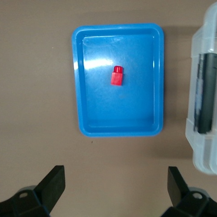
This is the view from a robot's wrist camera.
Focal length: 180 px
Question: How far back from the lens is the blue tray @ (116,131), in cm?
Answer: about 56.9 cm

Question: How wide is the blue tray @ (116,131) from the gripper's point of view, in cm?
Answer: about 26.6 cm

